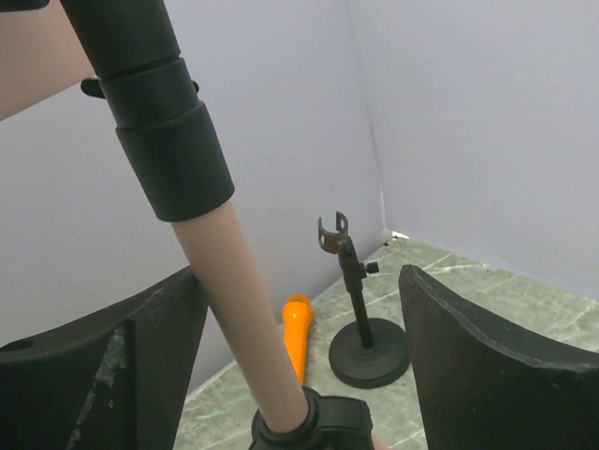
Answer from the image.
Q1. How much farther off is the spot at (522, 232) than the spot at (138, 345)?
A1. 0.494 metres

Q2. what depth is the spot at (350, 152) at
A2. 0.722 metres

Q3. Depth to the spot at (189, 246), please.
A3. 0.119 metres

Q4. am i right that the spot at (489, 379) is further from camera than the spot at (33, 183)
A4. no

